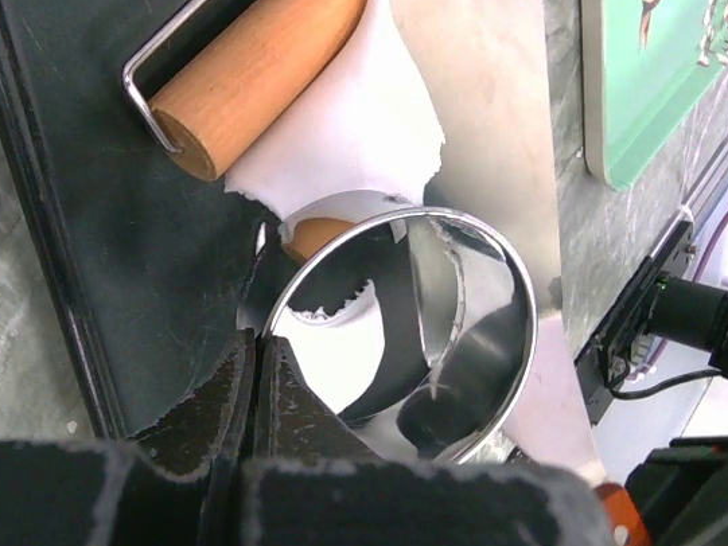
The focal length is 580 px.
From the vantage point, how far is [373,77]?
0.188m

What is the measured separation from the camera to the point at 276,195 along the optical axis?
0.581 ft

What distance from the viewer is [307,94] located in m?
0.186

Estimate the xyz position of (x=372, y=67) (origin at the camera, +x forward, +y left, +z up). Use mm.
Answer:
(188, -2, 66)

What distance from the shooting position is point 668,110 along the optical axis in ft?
1.666

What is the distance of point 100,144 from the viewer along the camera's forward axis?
168 millimetres

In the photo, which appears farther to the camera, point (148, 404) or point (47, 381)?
point (148, 404)

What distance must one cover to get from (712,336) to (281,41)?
0.547 m

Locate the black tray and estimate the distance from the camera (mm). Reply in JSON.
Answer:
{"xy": [70, 195], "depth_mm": 165}

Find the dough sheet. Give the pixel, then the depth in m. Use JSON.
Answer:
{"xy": [339, 140], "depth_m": 0.183}

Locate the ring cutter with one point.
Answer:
(516, 289)

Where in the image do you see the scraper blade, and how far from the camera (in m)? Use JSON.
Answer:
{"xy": [489, 74], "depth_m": 0.211}

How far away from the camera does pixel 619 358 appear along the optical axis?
601 mm

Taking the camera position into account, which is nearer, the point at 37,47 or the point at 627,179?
the point at 37,47

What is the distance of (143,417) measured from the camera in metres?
0.206

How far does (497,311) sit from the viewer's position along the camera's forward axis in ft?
0.577

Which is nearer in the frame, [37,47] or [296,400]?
[296,400]

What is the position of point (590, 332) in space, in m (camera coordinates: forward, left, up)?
(0.549, -0.200, -0.054)

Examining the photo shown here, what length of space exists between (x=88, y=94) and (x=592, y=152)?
0.354 meters

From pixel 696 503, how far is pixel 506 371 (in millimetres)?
105

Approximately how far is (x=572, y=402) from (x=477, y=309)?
82 millimetres
